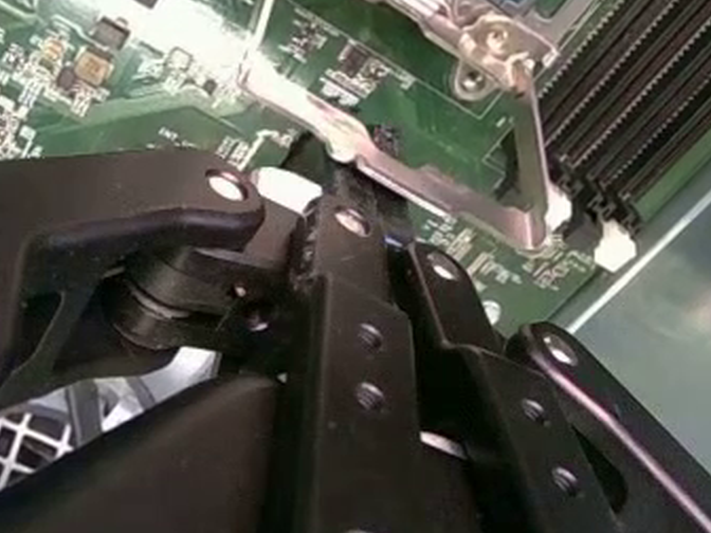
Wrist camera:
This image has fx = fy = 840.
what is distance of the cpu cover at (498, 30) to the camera roughly 18.5 cm
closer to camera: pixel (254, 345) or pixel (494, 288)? pixel (254, 345)
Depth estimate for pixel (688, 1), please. roughly 18.7 cm
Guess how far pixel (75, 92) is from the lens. roughly 19.2 cm
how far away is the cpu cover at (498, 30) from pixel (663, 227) roughly 7.0 cm
